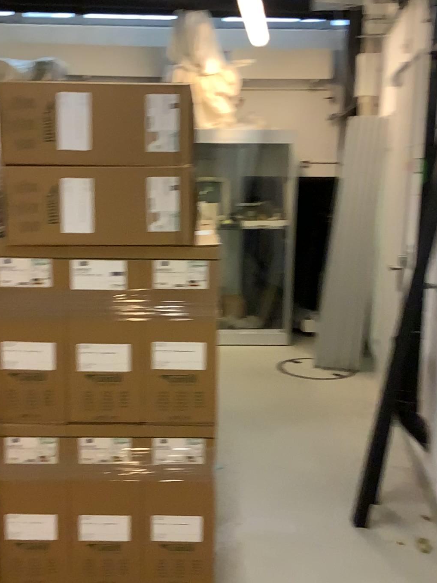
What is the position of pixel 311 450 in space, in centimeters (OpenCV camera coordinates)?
(54, 92, 399)

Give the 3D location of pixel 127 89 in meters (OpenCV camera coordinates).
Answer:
(-0.29, -0.64, 2.15)

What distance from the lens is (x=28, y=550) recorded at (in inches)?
95.5

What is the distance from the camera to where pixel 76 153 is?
7.14 ft

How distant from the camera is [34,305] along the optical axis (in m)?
2.26

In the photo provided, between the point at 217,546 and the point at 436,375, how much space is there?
1.33m

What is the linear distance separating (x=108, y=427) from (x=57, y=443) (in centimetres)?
19

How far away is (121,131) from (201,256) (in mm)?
485

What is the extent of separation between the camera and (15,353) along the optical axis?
2296 millimetres

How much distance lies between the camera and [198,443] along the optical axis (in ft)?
7.79

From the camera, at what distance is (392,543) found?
119 inches

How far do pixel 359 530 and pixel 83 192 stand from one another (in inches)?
78.1

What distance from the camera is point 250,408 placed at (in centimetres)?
469

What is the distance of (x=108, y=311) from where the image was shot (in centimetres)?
227

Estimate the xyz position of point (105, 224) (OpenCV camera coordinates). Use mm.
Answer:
(-368, -217, 2216)

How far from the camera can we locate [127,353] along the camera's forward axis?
7.54 feet
